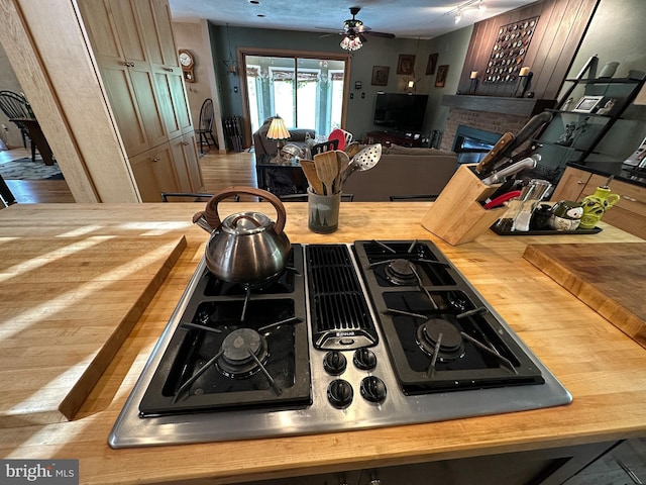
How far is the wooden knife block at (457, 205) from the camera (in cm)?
90.2
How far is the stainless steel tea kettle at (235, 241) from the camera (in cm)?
62.0
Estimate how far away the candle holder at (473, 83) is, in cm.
419.5
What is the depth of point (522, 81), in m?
3.319
